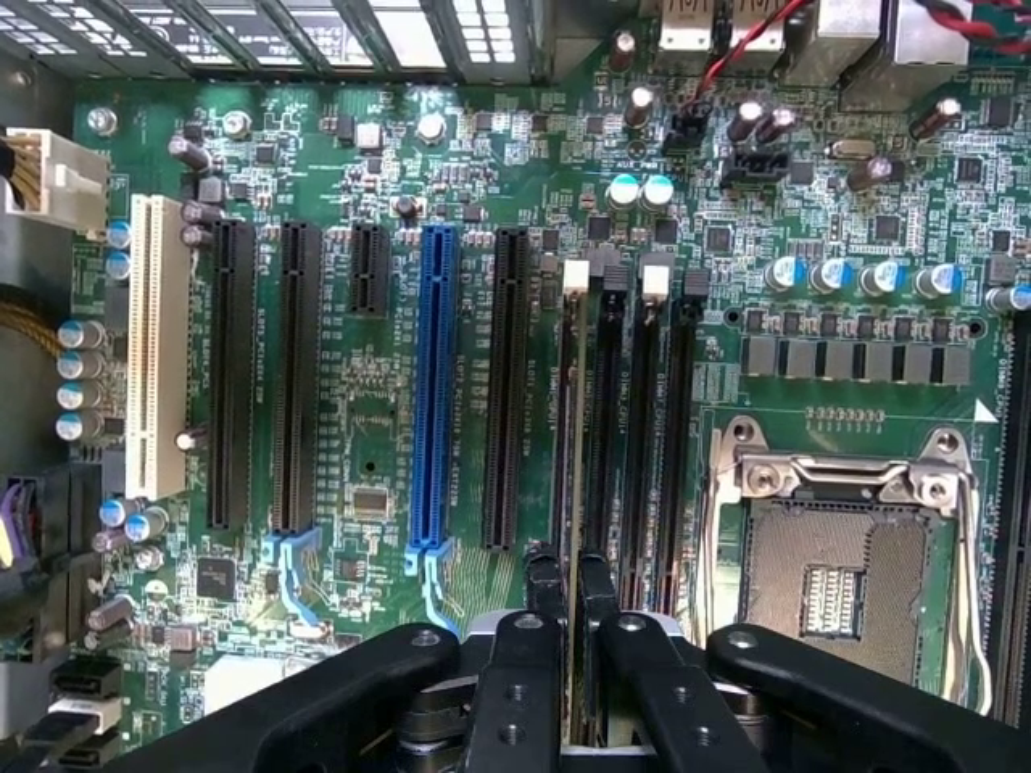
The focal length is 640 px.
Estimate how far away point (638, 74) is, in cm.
17.6
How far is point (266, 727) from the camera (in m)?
0.079
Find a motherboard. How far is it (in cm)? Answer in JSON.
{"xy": [474, 326], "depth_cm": 18.4}
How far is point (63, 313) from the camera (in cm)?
19.1
